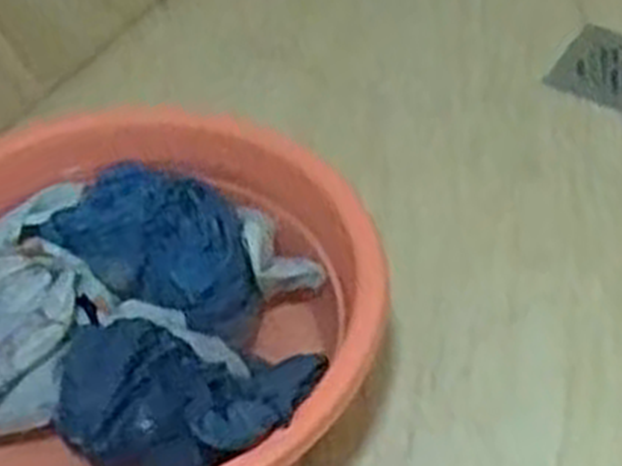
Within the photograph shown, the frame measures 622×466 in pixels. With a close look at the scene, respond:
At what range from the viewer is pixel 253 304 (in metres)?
0.819

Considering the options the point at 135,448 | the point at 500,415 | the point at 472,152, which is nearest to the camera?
the point at 135,448

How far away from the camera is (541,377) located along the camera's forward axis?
2.759ft

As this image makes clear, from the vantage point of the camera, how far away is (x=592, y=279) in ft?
2.983

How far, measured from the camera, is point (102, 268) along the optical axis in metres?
0.843

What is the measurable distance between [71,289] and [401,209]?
1.043ft

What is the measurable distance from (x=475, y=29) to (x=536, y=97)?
13.3cm

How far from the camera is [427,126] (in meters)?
1.106

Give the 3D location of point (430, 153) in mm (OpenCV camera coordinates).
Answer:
(107, -71, 1077)

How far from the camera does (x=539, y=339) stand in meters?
0.870

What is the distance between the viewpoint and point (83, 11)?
1.141m

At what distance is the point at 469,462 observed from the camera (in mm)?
795

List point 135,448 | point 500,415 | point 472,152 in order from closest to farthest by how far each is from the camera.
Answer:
point 135,448 < point 500,415 < point 472,152

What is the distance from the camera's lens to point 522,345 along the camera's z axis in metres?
0.868

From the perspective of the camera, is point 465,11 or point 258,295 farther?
point 465,11

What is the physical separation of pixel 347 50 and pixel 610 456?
1.733 feet

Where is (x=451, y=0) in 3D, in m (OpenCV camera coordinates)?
(0.139, -0.230, 1.187)

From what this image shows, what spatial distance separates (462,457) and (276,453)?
6.93 inches

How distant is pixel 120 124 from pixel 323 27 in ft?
1.231

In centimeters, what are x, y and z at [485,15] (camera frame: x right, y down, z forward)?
(16.9, -21.1, 116.2)

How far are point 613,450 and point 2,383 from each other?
1.304 feet

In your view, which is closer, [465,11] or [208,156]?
[208,156]

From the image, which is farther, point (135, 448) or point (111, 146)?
point (111, 146)
